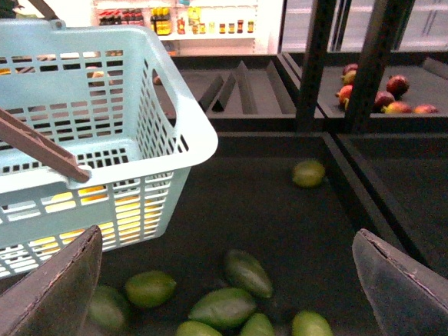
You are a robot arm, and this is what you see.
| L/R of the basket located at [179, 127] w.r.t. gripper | Left. |
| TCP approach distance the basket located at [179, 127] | 24 centimetres. |
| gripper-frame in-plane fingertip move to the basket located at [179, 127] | Left by 3 centimetres and down by 6 centimetres. |
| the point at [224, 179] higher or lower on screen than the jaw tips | Higher. |
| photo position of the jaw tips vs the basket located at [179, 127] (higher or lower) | Lower. |
